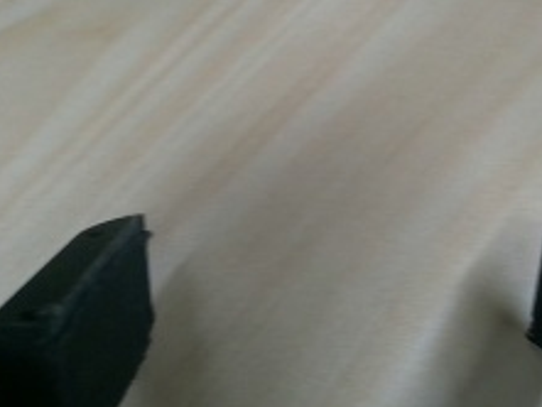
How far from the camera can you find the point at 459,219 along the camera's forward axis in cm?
11.7

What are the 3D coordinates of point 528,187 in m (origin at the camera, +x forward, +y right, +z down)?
(0.119, 0.059, -0.004)

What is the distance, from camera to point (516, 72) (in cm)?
13.2

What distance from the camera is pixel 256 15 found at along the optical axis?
5.52 inches

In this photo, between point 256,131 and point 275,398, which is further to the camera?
point 256,131

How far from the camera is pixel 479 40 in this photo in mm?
136

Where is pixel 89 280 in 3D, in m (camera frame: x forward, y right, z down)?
(0.072, -0.024, 0.010)

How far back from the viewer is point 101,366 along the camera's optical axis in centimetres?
7.3

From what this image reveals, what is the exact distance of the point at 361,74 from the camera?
0.132 meters

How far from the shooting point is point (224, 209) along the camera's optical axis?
0.119 metres

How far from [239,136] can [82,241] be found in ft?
0.174

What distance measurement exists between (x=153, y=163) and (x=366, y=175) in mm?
49

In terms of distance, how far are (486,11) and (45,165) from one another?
11.8 cm

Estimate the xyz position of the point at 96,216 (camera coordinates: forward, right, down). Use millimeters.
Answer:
(119, -38, 3)

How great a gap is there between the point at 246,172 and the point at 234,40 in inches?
1.49

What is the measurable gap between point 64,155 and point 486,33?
110 mm

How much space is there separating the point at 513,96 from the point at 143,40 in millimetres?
94

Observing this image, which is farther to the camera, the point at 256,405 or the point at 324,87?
the point at 324,87

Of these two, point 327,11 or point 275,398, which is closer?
point 275,398

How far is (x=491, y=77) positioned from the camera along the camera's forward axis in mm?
131

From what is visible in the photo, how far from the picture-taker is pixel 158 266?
114 mm
